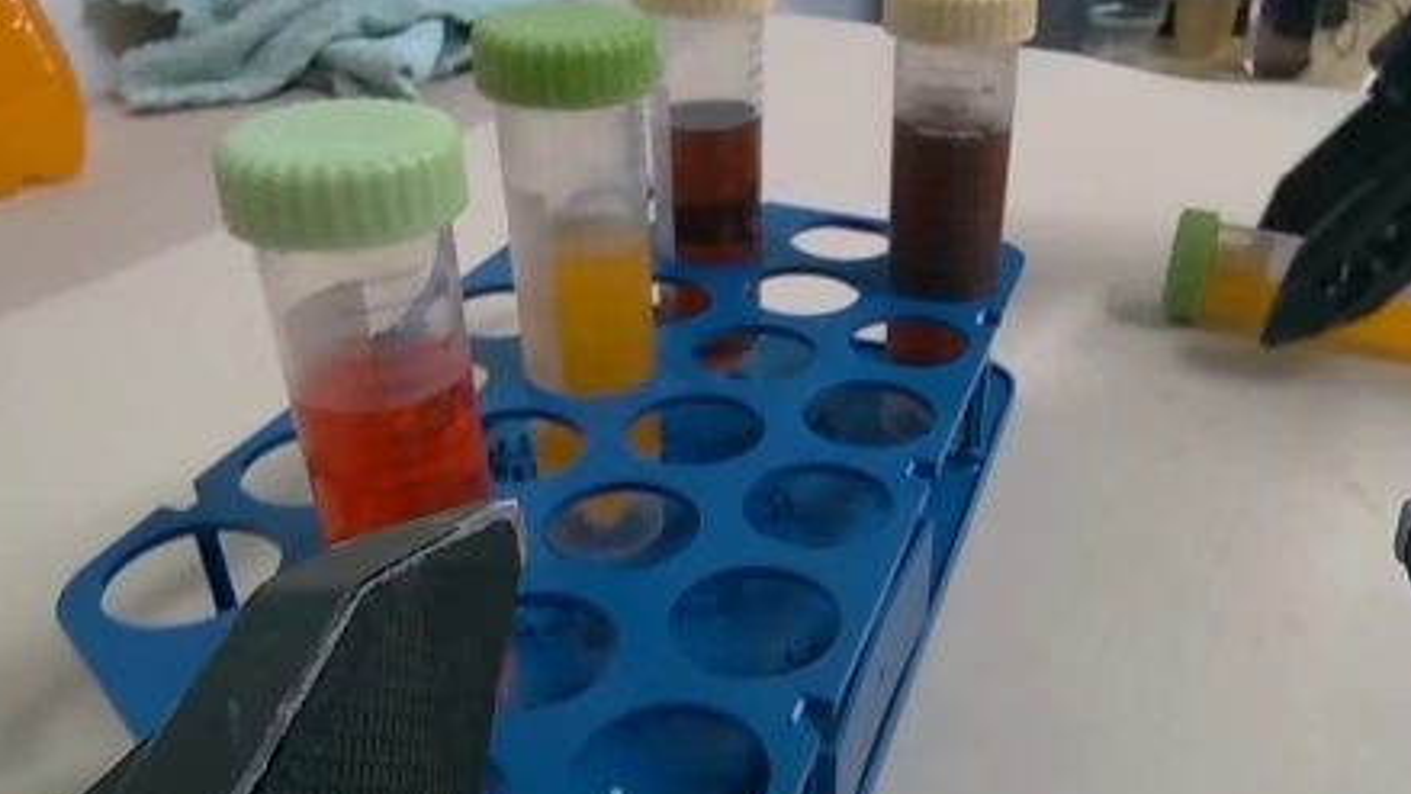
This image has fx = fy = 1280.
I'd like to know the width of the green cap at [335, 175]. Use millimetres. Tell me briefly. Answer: The green cap at [335, 175] is roughly 33 mm across.
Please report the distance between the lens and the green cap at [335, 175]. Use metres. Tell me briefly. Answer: Relative to the camera, the green cap at [335, 175] sits at a depth of 0.173 m.
